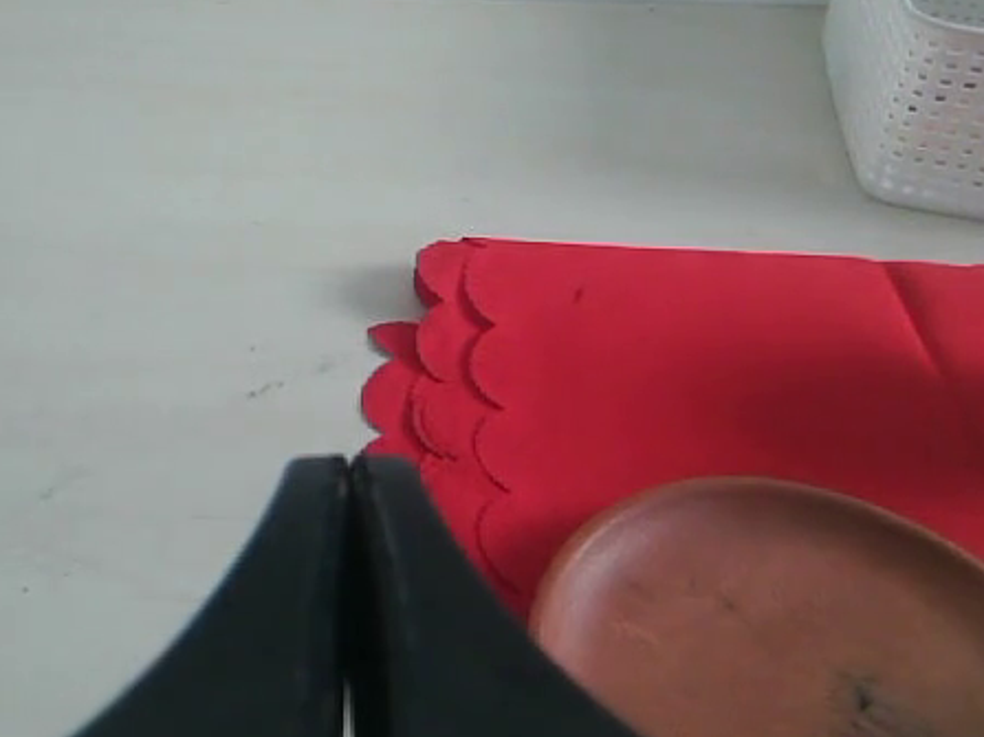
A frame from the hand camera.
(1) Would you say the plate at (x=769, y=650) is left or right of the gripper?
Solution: right
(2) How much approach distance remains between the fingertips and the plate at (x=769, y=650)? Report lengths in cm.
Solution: 13.1 centimetres
